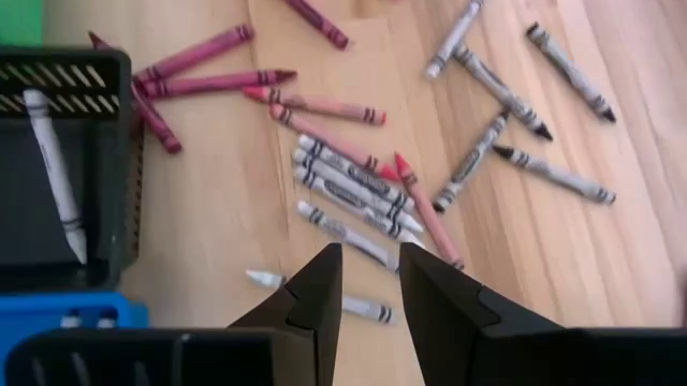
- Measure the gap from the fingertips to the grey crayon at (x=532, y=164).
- 6.8 inches
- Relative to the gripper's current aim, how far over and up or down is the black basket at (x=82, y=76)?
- left by 5.5 inches, up by 2.0 inches
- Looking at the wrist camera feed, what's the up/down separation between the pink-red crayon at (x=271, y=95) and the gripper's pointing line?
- up by 1.5 inches
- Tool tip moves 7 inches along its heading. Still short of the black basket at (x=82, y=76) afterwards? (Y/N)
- N
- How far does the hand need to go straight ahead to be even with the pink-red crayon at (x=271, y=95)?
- 5.0 inches
